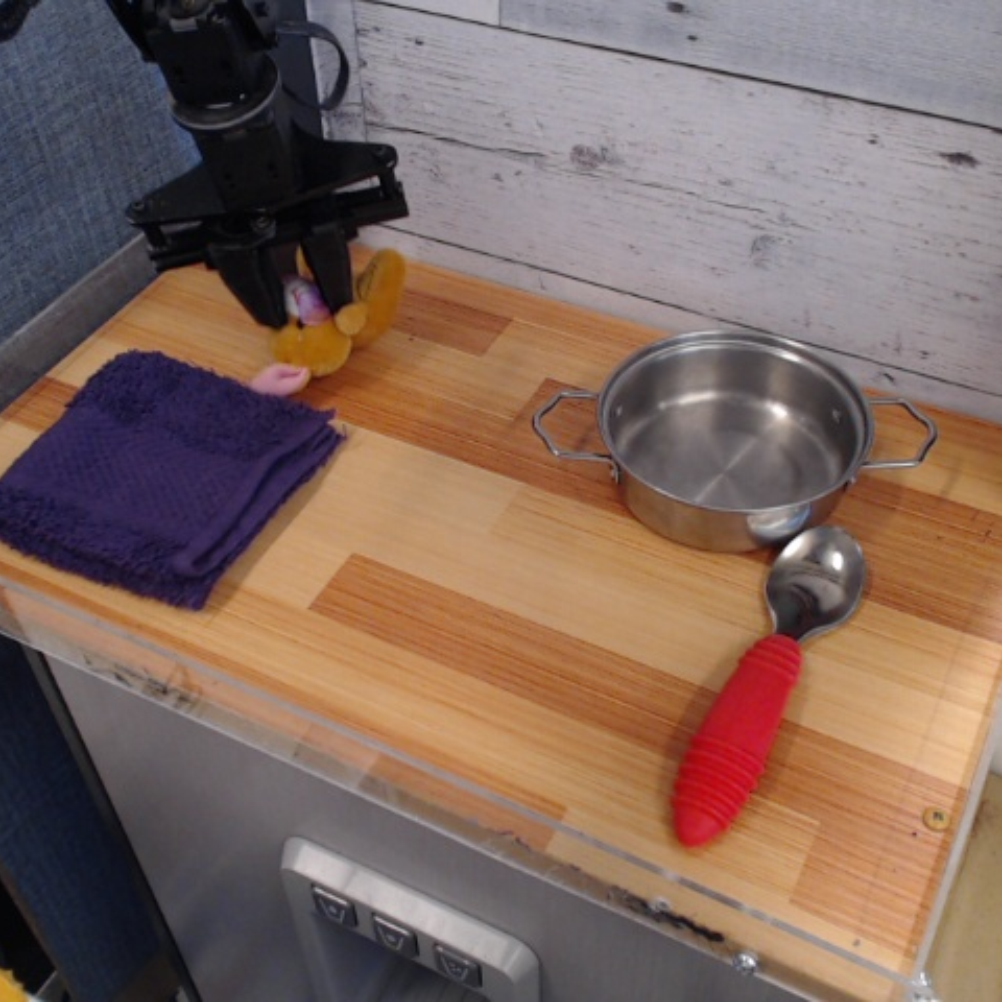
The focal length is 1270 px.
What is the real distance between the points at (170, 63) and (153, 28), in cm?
1.4
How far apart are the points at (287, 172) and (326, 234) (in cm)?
3.2
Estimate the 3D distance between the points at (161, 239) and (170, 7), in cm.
10.1
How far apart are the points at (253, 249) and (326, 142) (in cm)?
4.9
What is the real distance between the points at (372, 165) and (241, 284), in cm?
7.2
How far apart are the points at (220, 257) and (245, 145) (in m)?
0.053
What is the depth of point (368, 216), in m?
0.488
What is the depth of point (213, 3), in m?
0.403
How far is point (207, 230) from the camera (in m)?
0.480
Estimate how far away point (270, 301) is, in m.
0.509
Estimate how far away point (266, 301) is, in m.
0.506
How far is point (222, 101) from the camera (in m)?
0.425
